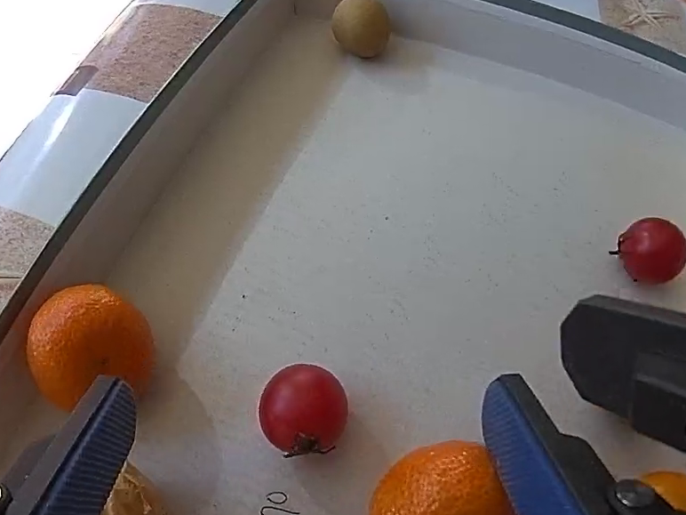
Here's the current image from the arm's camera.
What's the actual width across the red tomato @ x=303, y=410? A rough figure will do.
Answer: Close to 2 centimeters.
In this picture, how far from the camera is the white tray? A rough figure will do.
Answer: Somewhere near 18 centimeters.
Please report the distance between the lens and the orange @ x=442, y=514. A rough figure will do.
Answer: Looks like 10 centimeters.
